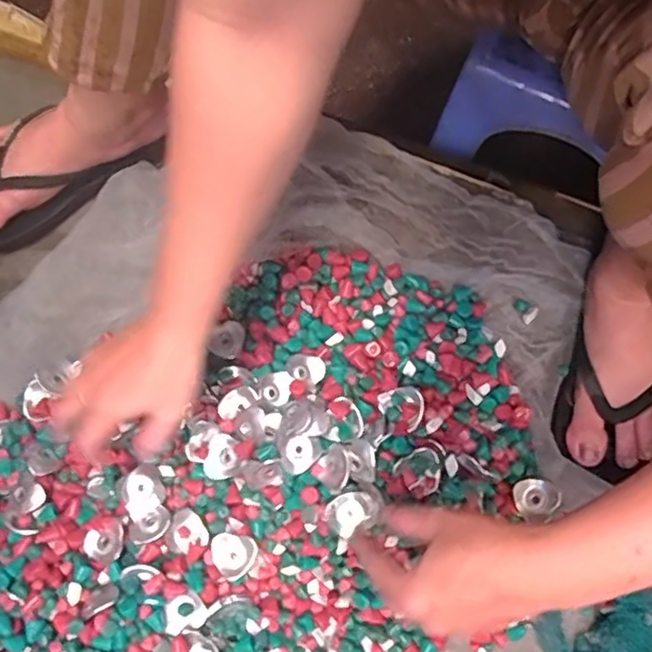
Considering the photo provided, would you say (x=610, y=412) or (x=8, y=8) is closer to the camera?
(x=610, y=412)

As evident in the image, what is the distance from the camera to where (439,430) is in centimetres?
51.6

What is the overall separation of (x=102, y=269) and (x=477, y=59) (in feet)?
1.23

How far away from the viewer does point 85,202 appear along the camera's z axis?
60.8cm

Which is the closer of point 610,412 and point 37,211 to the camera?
point 610,412

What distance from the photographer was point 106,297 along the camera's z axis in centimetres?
54.8

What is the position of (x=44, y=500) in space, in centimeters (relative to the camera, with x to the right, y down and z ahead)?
(-23.2, 14.4, 51.9)

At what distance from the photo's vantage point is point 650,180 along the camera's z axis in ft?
0.87

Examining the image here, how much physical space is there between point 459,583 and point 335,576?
0.18 meters

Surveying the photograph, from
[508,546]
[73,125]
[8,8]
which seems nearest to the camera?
[508,546]

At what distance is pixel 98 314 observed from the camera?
0.55m

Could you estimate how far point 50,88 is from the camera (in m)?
0.66

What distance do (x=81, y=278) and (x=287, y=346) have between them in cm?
18.7

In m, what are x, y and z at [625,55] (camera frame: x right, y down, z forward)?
(0.129, -0.117, 0.272)

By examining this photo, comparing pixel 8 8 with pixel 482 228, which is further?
pixel 8 8

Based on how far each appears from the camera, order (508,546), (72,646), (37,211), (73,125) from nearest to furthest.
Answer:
(508,546) → (72,646) → (73,125) → (37,211)

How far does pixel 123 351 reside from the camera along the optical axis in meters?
0.44

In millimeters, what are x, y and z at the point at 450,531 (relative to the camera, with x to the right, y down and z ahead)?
(75, 123, 377)

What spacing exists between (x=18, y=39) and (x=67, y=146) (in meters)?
0.20

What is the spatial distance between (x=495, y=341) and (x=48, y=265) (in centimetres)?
39.1

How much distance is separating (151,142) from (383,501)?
394 millimetres

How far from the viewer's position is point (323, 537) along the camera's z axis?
51.5cm

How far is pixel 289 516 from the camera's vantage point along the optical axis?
0.52m
